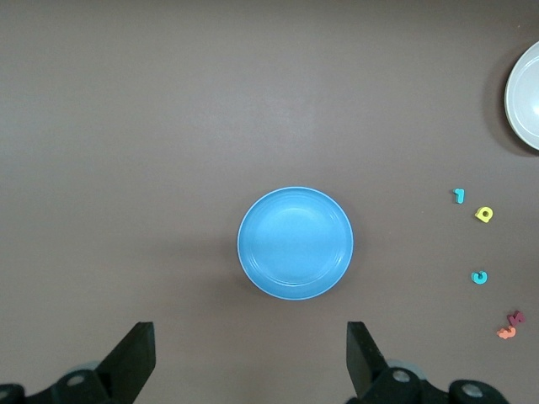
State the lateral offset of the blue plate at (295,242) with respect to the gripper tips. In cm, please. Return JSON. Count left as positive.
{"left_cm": -5.0}
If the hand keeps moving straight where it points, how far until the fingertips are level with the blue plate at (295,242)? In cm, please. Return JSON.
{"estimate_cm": 40.7}
